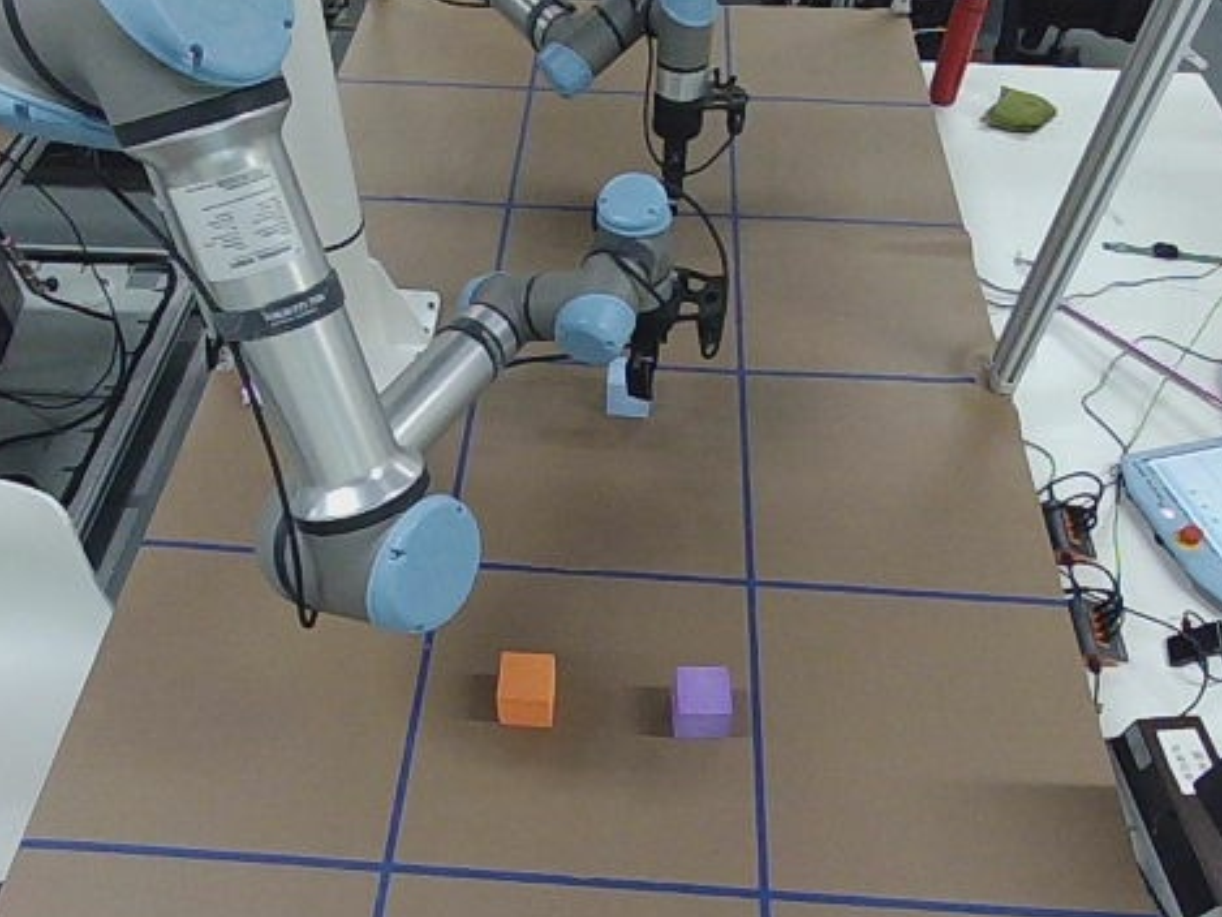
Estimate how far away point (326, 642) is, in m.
1.18
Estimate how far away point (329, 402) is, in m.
0.71
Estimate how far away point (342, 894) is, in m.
1.00
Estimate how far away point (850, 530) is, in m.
1.28
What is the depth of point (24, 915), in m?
0.99
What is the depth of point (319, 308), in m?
0.68
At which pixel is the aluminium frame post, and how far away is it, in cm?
(1165, 48), 102.0 cm
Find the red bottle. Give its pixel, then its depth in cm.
(960, 42), 198.7 cm
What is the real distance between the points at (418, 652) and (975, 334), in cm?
100.6
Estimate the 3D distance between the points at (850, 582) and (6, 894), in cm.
102.7
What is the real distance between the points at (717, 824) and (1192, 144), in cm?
194.3
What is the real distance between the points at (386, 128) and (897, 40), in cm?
111.2
